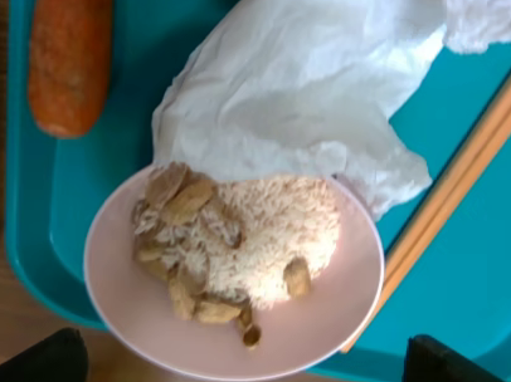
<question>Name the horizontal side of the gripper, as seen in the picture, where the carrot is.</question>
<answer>Left</answer>
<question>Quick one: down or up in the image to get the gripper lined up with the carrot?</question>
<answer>Up</answer>
